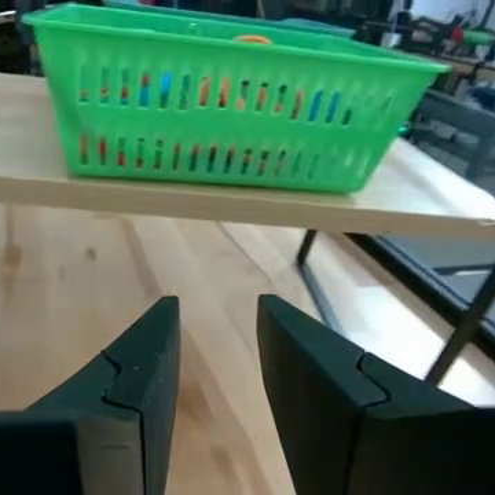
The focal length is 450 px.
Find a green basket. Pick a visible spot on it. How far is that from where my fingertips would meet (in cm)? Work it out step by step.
Where the fingertips would meet: pixel (228, 323), depth ≈ 10.9 cm
Green basket: pixel (190, 105), depth ≈ 16.5 cm
Ahead = object depth - fingertip depth = 16.5 - 10.9 = 5.6 cm
Right of the fingertips ≈ -0.8 cm
Down from the fingertips ≈ -7.0 cm
Straight-line distance = √(ahead² + right² + down²) = √(5.6² + (-0.8)² + (-7.0)²) = 9.0 cm
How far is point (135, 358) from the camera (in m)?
0.073
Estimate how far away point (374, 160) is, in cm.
18.5
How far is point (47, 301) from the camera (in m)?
0.337
